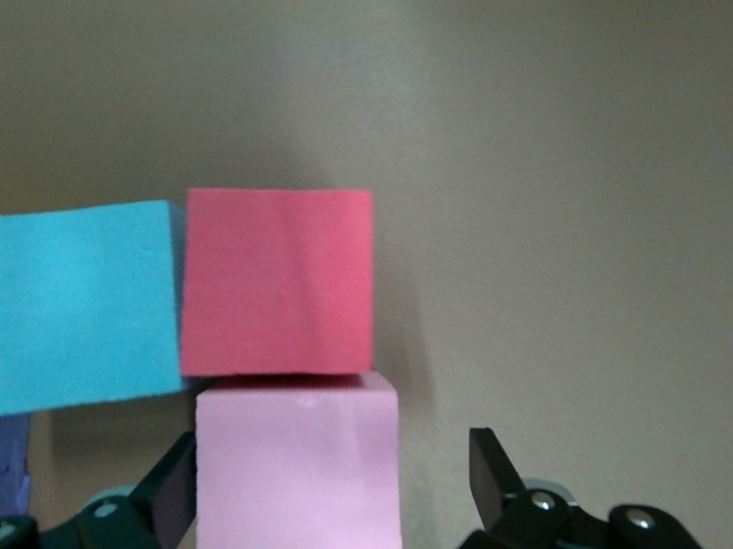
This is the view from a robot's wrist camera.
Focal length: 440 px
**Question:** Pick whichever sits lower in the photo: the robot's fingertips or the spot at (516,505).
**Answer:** The spot at (516,505) is lower in the photo.

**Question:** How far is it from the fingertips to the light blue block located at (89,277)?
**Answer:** I'd put it at 0.100 metres.

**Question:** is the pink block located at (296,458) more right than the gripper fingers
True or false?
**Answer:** false

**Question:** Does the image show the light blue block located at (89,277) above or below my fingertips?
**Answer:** The light blue block located at (89,277) appears above the fingertips in the image.

